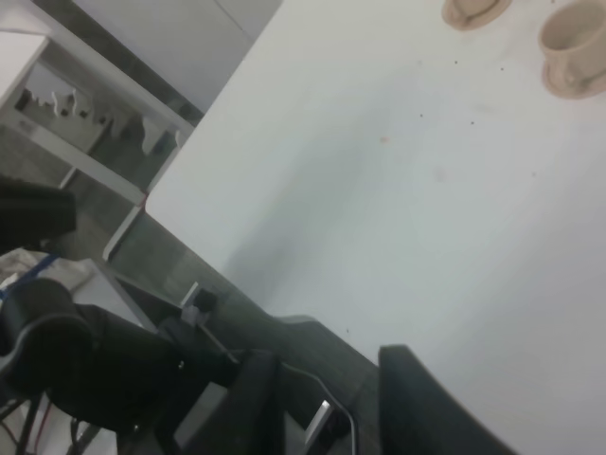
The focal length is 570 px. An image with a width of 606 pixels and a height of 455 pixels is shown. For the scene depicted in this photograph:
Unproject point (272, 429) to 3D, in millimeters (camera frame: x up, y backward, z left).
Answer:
(-34, -99, 5)

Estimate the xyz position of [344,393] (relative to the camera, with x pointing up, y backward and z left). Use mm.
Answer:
(-382, -1347, -101)

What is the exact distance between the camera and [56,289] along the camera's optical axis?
51.9 centimetres

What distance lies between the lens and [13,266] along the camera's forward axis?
4.717 ft

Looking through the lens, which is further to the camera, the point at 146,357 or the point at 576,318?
the point at 146,357

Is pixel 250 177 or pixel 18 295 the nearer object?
pixel 18 295

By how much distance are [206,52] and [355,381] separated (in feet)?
4.38

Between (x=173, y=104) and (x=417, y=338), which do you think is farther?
(x=173, y=104)

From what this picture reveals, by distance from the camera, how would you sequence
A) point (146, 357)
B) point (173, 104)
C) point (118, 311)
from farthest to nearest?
point (173, 104), point (118, 311), point (146, 357)

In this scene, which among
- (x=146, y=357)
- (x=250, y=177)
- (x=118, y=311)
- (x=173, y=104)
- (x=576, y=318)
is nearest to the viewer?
(x=576, y=318)

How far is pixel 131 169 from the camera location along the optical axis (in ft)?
9.98

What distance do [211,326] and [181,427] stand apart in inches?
49.72

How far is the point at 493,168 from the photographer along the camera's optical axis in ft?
1.63

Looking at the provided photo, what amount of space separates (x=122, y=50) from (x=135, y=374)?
204.6 centimetres

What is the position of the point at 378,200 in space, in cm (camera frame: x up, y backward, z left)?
(3.1, -57.1, -7.7)

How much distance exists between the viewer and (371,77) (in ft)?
2.26

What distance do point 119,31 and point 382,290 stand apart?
1933 millimetres

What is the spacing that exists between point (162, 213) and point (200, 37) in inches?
52.72

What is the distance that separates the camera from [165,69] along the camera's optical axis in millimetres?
2245

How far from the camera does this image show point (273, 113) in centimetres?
80.4

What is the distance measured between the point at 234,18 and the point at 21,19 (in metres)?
0.89

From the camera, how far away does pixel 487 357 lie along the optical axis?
0.41m

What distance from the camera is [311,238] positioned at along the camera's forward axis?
0.61 m
